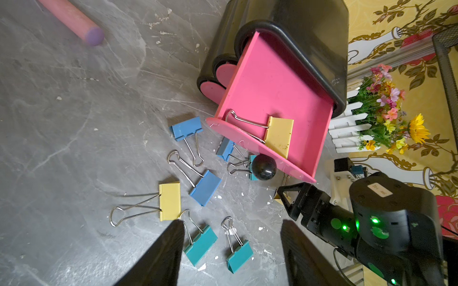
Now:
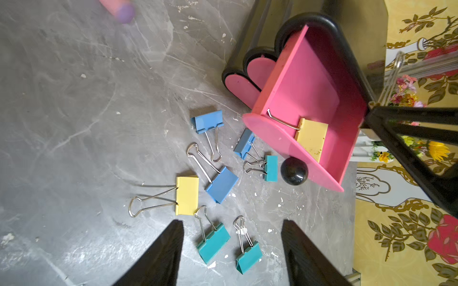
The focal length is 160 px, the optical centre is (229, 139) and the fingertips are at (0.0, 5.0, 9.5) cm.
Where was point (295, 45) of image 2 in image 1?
[247, 51]
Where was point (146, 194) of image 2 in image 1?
[128, 203]
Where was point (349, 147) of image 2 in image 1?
[320, 139]
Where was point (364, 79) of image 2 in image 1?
[322, 75]
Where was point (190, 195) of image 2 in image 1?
[173, 201]
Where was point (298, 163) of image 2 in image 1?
[265, 159]
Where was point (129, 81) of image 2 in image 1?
[105, 99]
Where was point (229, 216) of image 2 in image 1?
[216, 218]
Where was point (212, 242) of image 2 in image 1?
[199, 244]
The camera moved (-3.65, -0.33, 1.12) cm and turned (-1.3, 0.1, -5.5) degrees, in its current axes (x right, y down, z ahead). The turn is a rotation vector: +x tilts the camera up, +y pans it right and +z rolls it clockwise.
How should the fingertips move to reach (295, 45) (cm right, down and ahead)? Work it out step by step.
In image 1: (247, 51)
Lens distortion: small
Without the rotation = (247, 51) rotated by (1.3, -0.1, 5.5) degrees = (256, 48)
Shift in x = 256 − 295 = -39 px
Pixels from centre = 256 − 229 = 27 px
Depth = (focal length × move right − pixels from centre × move ahead) ÷ shift = (160 × (-3.65) − 27 × 1.12) ÷ (-39) = (-584 − 30.24) ÷ (-39) = -614.24 ÷ (-39) = 15.7 cm
Right of the camera ≈ 6.4 cm
Down from the camera ≈ -8.6 cm
From the fingertips = (right, down, depth) − fingertips = (6.4, -8.6, 15.7) − (0.0, 5.0, 9.5) = (6.4, -13.6, 6.2) cm
Would closing now pinch that exact spot? no
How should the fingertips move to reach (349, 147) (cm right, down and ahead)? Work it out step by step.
In image 1: (320, 139)
Lens distortion: small
Without the rotation = (320, 139) rotated by (1.3, -0.1, 5.5) degrees = (319, 144)
Shift in x = 319 − 349 = -30 px
Pixels from centre = 319 − 229 = 90 px
Depth = (focal length × move right − pixels from centre × move ahead) ÷ shift = (160 × (-3.65) − 90 × 1.12) ÷ (-30) = (-584 − 100.8) ÷ (-30) = -684.8 ÷ (-30) = 22.8 cm
Right of the camera = (x − centre x) × depth ÷ focal length = (349 − 229) × 22.8 ÷ 160 = 17.1 cm
Down from the camera = (y − centre y) × depth ÷ focal length = (147 − 139) × 22.8 ÷ 160 = 1.1 cm
From the fingertips = (right, down, depth) − fingertips = (17.1, 1.1, 22.8) − (0.0, 5.0, 9.5) = (17.1, -3.9, 13.3) cm
Would closing now pinch that exact spot? no
